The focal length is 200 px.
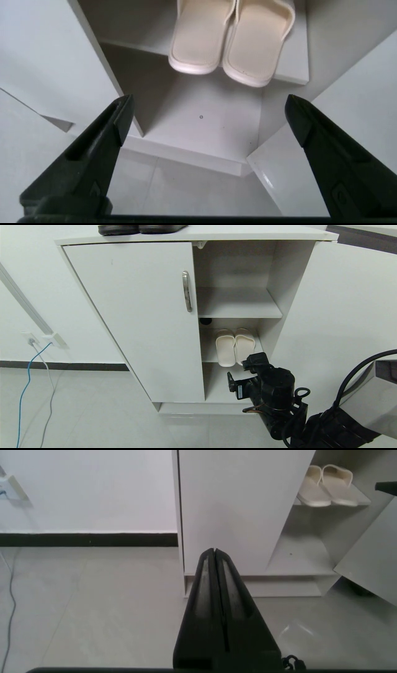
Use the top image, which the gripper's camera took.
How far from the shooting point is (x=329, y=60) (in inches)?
9.07

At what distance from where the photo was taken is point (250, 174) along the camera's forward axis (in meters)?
0.510

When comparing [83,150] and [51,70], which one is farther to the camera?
[51,70]

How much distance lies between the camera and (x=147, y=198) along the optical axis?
1.569ft

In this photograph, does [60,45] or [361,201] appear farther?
[60,45]

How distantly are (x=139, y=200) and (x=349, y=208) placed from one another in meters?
0.481

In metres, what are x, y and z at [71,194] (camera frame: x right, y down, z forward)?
(-0.039, 0.026, 0.062)

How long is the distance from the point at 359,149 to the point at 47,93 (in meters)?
0.396

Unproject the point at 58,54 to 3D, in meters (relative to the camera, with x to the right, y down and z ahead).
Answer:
(-0.149, -0.061, 0.217)

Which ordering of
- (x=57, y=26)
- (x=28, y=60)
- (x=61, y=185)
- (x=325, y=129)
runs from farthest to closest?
(x=28, y=60) → (x=57, y=26) → (x=325, y=129) → (x=61, y=185)

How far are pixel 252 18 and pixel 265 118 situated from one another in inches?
7.95

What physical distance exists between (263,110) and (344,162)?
0.361 metres

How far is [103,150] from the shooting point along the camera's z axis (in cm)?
8.6

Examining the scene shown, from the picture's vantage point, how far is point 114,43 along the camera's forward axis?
0.291 metres

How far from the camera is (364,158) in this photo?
7.6cm

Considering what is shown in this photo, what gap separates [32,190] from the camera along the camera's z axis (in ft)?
0.209

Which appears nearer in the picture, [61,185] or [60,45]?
[61,185]

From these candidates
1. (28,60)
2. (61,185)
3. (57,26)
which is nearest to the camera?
(61,185)

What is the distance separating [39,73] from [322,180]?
33.2cm

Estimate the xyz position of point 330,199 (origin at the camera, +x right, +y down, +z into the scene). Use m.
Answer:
(0.056, 0.037, 0.085)

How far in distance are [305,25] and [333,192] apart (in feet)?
0.953

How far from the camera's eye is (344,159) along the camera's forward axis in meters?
0.077

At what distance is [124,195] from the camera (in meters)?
0.487
